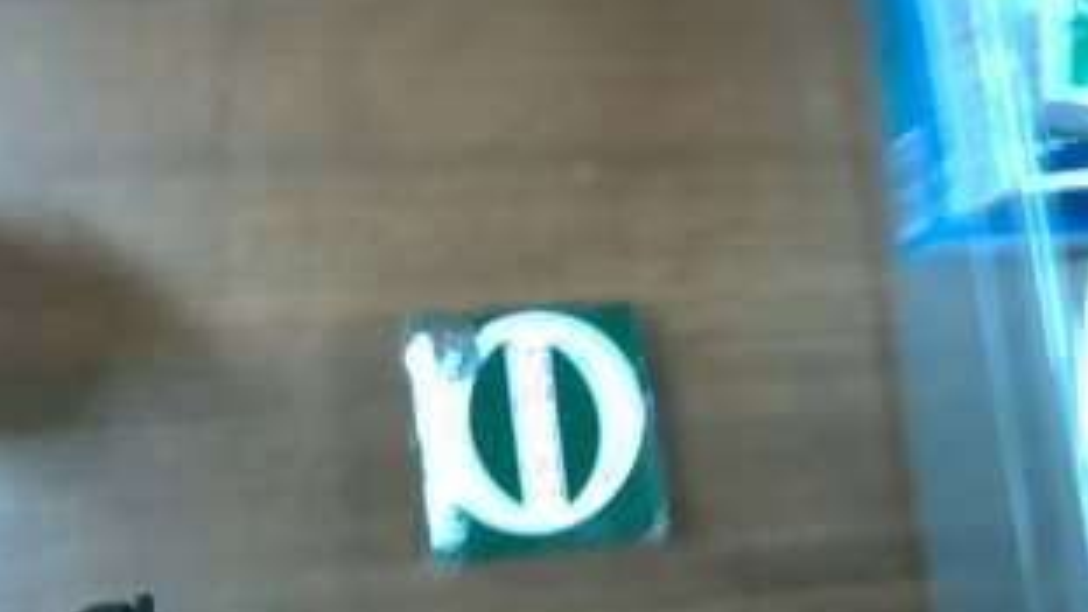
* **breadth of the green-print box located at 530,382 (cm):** 6.3
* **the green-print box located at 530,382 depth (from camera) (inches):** 11.8
